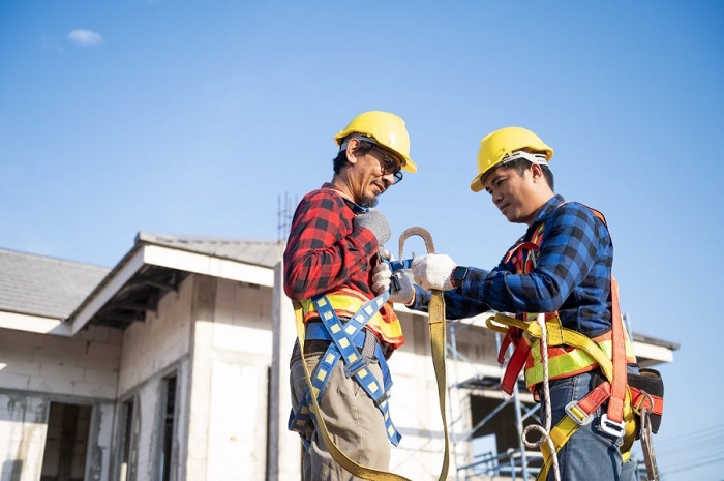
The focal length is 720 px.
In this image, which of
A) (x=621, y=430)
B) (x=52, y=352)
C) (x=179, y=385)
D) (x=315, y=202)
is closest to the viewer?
(x=621, y=430)

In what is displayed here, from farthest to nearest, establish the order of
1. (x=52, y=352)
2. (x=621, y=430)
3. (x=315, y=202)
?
(x=52, y=352), (x=315, y=202), (x=621, y=430)

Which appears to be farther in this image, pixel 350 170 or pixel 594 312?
pixel 350 170

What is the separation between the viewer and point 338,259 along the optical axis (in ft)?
9.96

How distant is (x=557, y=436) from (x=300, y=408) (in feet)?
3.46

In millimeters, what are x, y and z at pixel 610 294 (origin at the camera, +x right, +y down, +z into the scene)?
(1064, 230, 3064)

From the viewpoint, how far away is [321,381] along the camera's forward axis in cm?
291

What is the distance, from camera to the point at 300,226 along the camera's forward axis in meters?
3.21

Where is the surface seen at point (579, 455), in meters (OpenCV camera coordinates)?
(0.83, 0.82, 2.72)

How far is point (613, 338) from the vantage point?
9.58 ft

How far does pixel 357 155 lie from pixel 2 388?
1110 cm

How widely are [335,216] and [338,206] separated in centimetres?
7

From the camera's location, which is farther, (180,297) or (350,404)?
(180,297)

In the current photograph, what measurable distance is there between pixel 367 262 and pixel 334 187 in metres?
0.52

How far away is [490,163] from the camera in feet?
11.1

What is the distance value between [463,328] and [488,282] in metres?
11.1

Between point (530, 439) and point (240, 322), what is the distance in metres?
7.17

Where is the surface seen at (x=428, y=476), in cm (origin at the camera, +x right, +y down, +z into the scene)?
(112, 395, 1199)

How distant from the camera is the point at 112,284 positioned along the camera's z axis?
1154 centimetres

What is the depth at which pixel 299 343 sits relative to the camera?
3107mm

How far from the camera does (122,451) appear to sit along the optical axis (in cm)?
1276

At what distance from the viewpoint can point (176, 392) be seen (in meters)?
10.8

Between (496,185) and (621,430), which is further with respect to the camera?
(496,185)
